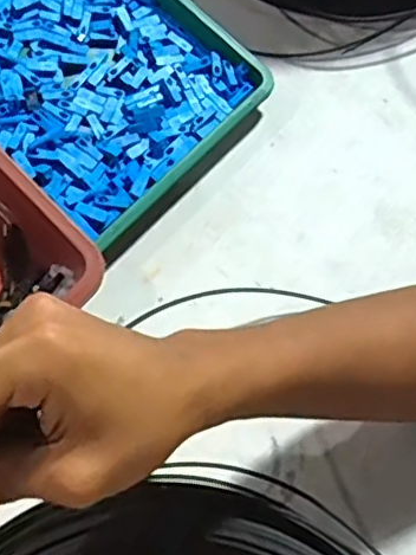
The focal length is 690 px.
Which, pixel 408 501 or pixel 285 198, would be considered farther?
pixel 285 198

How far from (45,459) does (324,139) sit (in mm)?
386

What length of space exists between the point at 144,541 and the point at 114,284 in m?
0.193

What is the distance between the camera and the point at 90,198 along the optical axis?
0.515 meters

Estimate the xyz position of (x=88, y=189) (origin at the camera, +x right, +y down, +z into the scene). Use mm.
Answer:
(-91, -66, 519)

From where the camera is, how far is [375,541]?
42.5 centimetres

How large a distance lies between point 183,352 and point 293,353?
53 mm

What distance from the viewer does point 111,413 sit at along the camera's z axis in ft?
0.911

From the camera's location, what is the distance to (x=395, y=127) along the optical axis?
0.577m

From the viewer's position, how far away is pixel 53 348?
26.4cm

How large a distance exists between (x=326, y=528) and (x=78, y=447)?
0.529 feet

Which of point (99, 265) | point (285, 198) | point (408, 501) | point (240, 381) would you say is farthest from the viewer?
point (285, 198)

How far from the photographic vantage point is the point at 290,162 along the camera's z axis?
1.872 feet

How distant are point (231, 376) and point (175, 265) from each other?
219mm

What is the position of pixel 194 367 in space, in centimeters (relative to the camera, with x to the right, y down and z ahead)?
(-0.6, 3.8, 31.1)

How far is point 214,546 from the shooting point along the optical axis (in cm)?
35.4

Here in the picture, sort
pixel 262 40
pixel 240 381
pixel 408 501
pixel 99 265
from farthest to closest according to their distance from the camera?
pixel 262 40 > pixel 99 265 > pixel 408 501 > pixel 240 381

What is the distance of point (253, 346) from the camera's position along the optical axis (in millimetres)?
331

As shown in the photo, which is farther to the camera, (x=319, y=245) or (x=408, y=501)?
(x=319, y=245)

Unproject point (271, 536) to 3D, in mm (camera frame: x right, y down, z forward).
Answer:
(30, 123, 358)

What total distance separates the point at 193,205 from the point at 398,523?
0.869ft

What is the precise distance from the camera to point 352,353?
1.143 ft

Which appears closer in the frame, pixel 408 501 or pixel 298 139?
pixel 408 501
